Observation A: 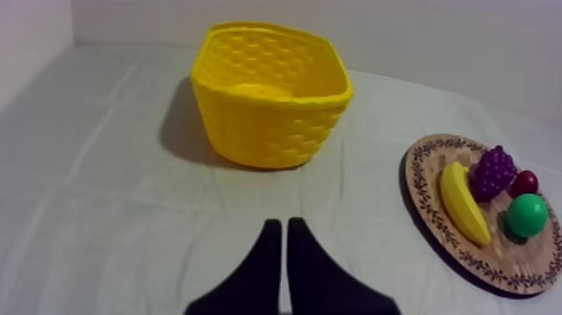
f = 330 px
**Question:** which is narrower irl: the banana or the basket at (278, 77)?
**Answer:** The banana

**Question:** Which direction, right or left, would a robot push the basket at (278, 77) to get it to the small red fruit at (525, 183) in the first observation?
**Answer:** Right

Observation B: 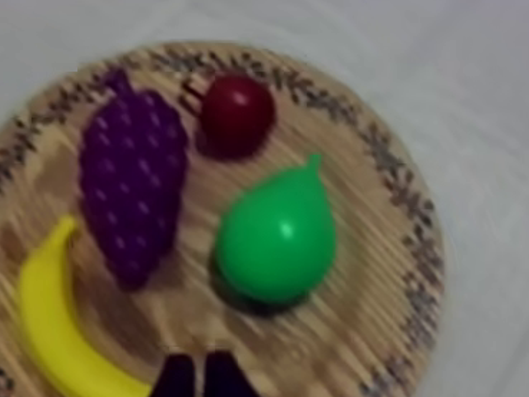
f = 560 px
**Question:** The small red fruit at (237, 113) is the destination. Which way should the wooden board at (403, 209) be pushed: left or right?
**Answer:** Left

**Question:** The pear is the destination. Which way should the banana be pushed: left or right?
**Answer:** Right

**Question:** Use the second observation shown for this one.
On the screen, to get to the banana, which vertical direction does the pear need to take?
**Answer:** Down

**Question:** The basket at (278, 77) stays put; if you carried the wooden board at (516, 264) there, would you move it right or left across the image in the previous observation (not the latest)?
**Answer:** Left

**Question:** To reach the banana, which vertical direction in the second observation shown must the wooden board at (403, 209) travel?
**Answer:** Down

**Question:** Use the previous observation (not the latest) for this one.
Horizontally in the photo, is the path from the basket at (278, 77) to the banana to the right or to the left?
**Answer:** Right

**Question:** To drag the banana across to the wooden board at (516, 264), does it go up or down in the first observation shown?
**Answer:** Down

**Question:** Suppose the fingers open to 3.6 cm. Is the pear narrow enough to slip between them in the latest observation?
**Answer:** No

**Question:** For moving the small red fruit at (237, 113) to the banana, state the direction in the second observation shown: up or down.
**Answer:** Down

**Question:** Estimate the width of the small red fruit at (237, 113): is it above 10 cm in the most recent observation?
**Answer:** No

